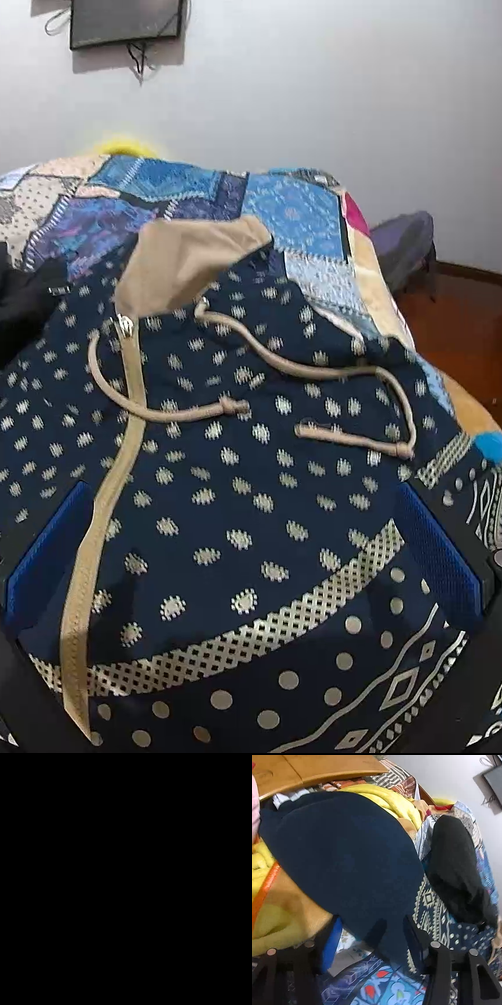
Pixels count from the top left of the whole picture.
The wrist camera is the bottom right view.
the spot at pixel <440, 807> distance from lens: 48.0 cm
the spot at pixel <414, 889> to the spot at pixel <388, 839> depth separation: 3.0 cm
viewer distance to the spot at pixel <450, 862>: 22.6 cm
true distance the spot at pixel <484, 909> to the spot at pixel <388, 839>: 27.4 cm
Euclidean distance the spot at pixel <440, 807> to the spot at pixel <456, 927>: 48.2 cm
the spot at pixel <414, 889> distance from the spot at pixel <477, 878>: 16.2 cm
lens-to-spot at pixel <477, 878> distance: 22.4 cm
